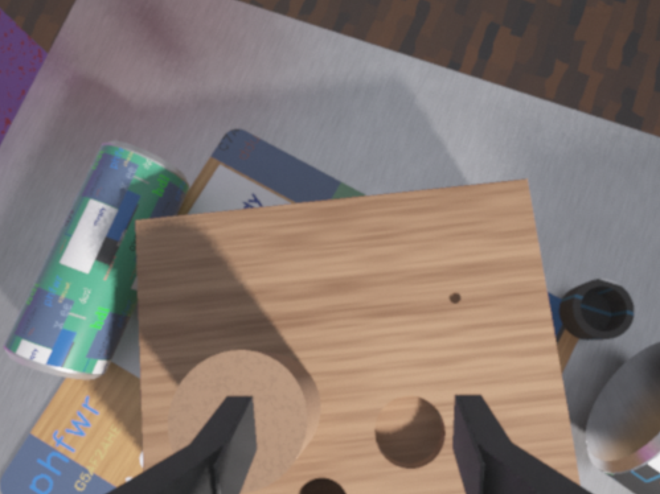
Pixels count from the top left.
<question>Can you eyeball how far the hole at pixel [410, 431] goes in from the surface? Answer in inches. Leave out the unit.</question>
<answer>0.5</answer>
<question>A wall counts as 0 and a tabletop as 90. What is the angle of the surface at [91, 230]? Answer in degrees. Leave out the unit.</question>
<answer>83</answer>
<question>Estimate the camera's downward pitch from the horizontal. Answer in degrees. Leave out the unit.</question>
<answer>75</answer>
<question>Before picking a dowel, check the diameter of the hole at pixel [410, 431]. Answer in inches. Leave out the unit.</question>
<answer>1.3</answer>
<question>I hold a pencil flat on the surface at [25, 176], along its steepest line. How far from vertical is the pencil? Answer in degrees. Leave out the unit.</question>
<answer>90</answer>
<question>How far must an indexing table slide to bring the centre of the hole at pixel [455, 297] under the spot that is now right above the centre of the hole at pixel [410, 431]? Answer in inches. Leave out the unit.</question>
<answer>2.7</answer>
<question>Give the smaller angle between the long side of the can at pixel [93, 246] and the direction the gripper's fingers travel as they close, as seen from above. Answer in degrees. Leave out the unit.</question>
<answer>69</answer>
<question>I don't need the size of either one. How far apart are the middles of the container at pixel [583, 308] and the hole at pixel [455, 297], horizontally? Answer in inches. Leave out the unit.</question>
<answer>3.8</answer>
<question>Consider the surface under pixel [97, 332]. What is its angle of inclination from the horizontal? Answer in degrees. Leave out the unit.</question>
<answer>60</answer>
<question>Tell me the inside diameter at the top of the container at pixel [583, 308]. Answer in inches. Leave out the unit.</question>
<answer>1.1</answer>
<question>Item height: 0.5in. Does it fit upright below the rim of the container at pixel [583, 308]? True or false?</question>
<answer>true</answer>
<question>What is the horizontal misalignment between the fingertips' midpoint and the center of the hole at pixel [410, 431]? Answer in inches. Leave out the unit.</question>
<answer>1.1</answer>
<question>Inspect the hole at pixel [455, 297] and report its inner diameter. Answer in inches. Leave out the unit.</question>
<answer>0.2</answer>
